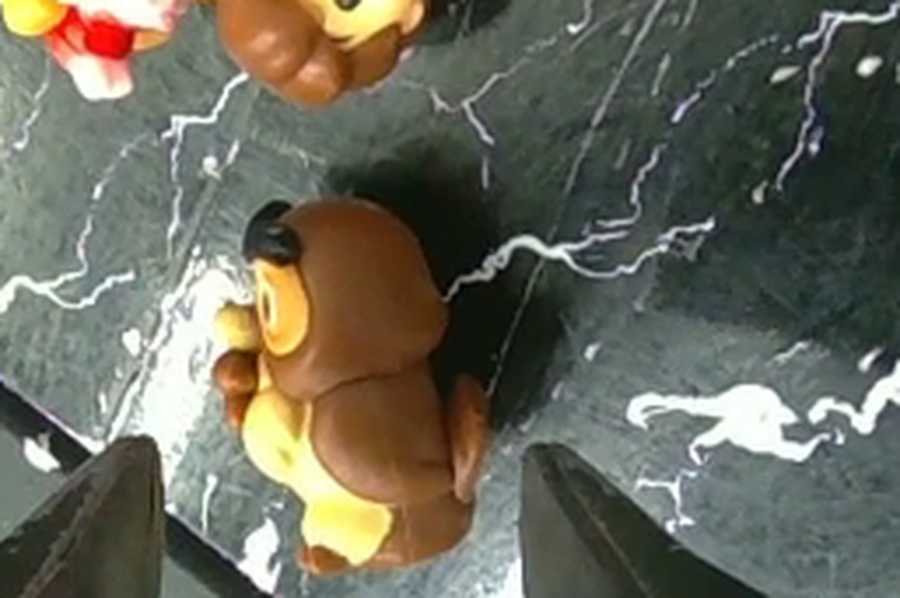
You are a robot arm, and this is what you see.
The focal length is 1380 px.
Range to the brown owl toy?
A: 9.8 in
B: 6.3 in
B

how long is the brown owl toy
A: 3.0 in
B: 1.8 in
B

How broad is the brown owl toy?
A: 0.3 in
B: 2.0 in
C: 1.1 in
D: 0.6 in
C

